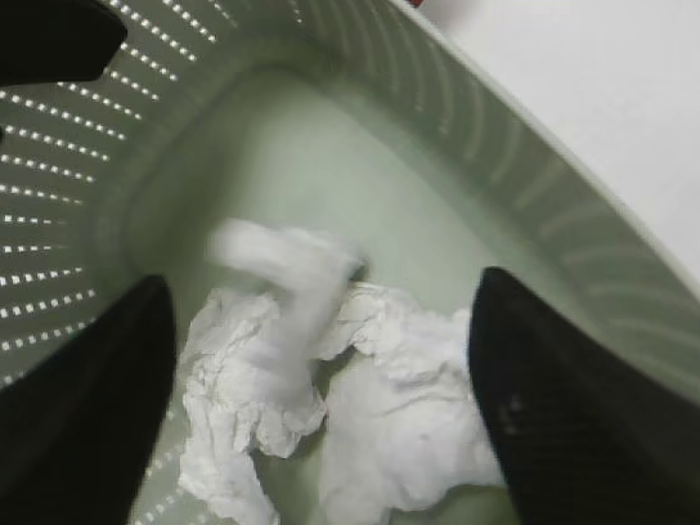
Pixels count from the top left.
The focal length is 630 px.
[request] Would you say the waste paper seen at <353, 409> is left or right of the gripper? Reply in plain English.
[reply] Right!
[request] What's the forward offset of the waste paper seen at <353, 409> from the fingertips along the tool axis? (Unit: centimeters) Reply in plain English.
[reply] Estimated 8.3 centimeters.
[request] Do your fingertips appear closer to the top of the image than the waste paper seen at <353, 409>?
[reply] Yes.
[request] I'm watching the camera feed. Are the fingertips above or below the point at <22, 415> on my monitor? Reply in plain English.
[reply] The fingertips appear above the point at <22, 415> in the shot.
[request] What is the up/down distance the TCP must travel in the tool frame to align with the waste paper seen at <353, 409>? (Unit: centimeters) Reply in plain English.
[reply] 9.9 centimeters down relative to the gripper axis.
